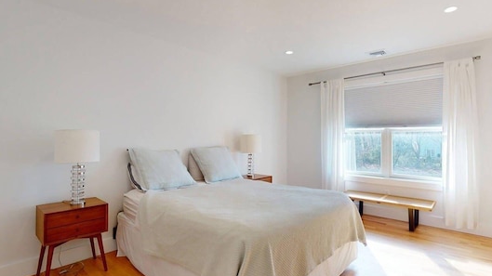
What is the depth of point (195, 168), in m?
3.521
